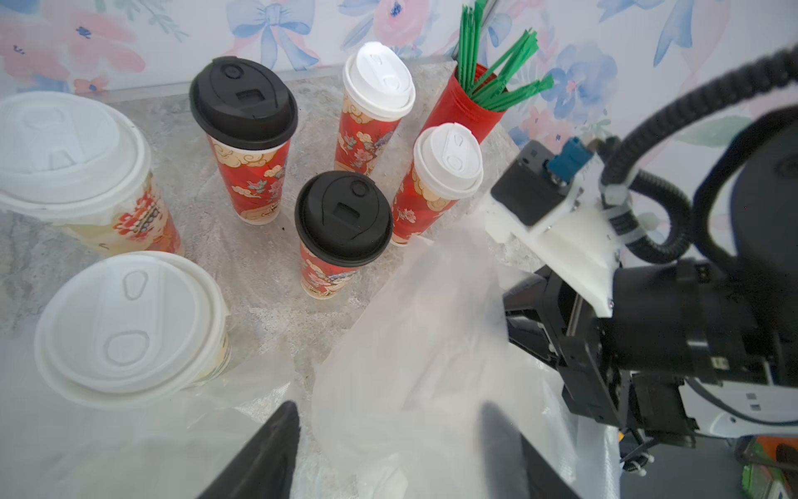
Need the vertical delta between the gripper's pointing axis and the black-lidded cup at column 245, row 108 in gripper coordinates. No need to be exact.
0.08 metres up.
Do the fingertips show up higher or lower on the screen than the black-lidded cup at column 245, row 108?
Lower.
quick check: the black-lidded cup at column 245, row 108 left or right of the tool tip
Left.
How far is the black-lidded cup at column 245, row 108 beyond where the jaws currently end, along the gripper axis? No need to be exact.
~0.20 metres.
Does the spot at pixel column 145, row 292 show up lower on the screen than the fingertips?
No.
